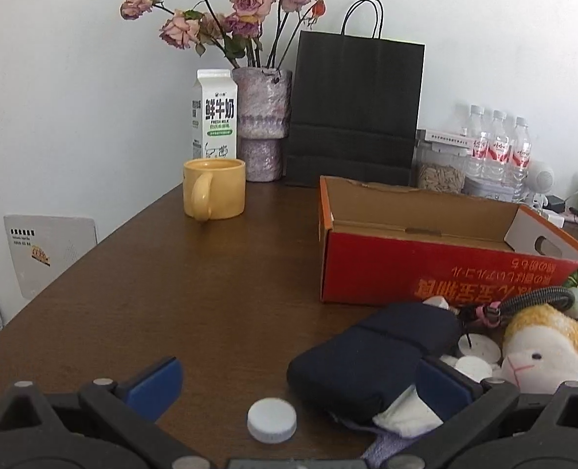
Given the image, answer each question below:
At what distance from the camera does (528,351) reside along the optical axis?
18.3cm

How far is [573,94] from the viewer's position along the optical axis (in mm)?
677

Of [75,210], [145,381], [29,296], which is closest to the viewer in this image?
[145,381]

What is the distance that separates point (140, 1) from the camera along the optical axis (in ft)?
1.845

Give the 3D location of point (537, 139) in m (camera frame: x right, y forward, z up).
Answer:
(0.611, 0.738, 0.252)

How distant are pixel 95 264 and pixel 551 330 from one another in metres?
0.440

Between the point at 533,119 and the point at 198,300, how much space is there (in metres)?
0.862

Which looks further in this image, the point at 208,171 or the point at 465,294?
the point at 208,171

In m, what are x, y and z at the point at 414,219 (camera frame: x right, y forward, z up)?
(0.183, 0.518, 0.024)

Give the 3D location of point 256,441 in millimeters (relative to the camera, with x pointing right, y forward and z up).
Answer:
(-19, 185, -118)

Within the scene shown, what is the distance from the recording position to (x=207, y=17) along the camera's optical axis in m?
0.646

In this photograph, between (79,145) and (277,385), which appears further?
(79,145)

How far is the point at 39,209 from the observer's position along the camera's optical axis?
0.946 metres

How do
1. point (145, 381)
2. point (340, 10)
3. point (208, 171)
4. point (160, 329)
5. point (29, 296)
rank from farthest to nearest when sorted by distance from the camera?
point (29, 296), point (340, 10), point (208, 171), point (160, 329), point (145, 381)

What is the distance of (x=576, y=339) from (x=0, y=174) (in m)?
1.391

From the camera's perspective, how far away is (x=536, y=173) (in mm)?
720

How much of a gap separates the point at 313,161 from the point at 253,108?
159 millimetres

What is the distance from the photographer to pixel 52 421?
0.209ft

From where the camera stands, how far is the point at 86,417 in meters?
0.078

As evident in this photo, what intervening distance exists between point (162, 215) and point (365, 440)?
0.446 meters

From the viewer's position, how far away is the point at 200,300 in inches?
12.75

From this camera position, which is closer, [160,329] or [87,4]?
[160,329]

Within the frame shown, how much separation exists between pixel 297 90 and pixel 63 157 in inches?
26.84
